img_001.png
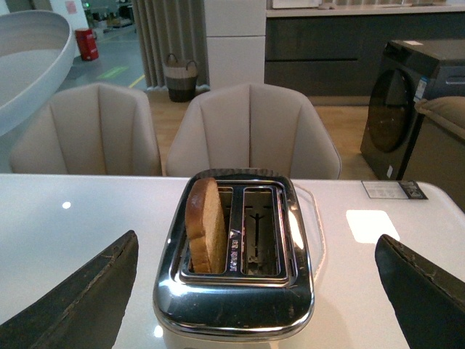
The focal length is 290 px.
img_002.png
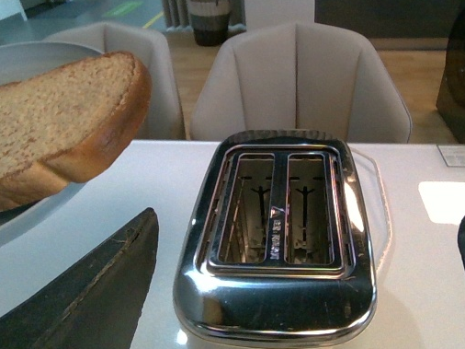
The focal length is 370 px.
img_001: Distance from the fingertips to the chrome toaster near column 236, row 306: 18 centimeters.
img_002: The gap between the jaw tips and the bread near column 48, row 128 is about 17 centimeters.
